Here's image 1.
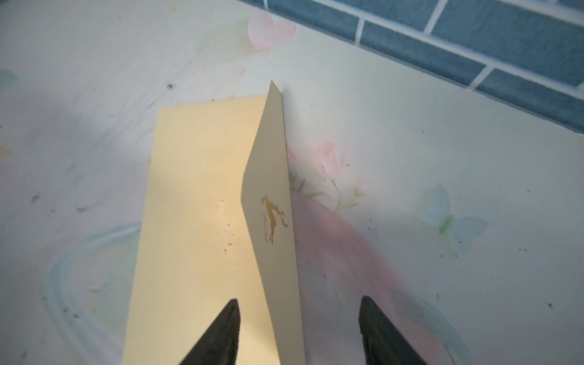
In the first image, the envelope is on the left.
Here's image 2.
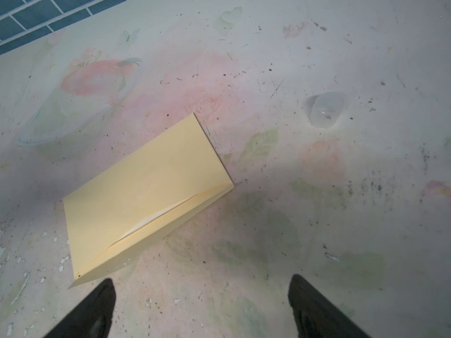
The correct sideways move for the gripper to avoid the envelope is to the right.
